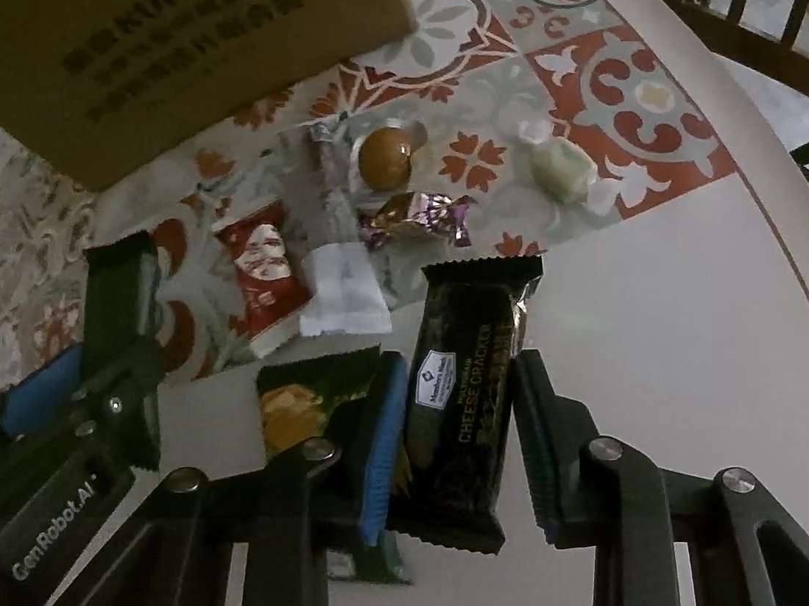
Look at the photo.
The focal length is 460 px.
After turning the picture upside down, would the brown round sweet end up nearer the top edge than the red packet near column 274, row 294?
no
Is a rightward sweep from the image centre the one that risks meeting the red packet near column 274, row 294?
no
